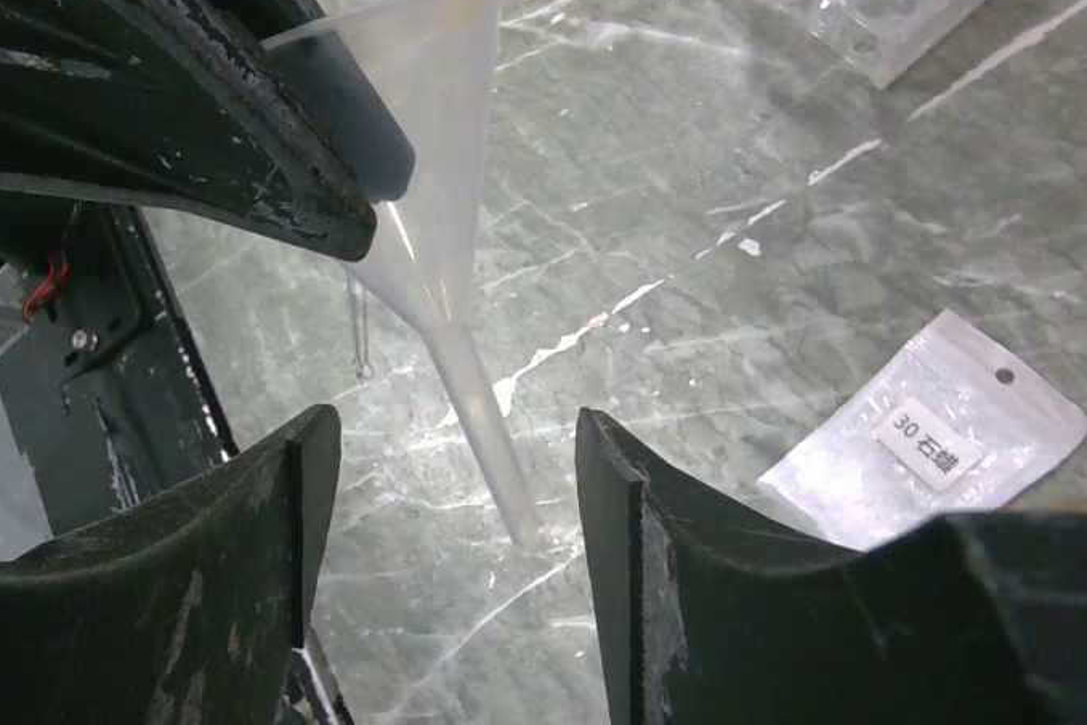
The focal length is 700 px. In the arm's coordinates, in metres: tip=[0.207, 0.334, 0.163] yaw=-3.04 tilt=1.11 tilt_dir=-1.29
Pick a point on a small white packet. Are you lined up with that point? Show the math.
Small white packet: pixel (954, 429)
Where the gripper would land if lowered vertically: (593, 454)
Error right in the image ≈ 0.130 m
Error up in the image ≈ 0.007 m
Image right, in the arm's axes = (cos(yaw), sin(yaw)) = (cos(-3.04), sin(-3.04)) = (-0.995, -0.101)
Image up, in the arm's axes = (-sin(yaw), cos(yaw)) = (0.101, -0.995)
Move = error right × image right + error up × image up = 0.130 × (-0.995, -0.101) + 0.007 × (0.101, -0.995) = (-0.129, -0.020) m
New position = tip + move = (0.207, 0.334) + (-0.129, -0.020) = (0.078, 0.314) m
Length of the move = √((-0.129)² + (-0.020)²) = 0.131 m
Lined up (within 0.02 m)? 0.131 ≥ 0.02, so no
